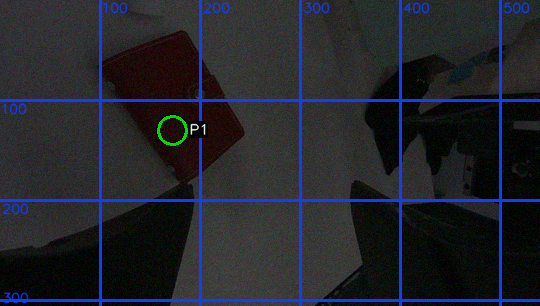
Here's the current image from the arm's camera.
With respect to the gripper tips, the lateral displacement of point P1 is 3 inches left.
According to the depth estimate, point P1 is 8 inches from the camera.
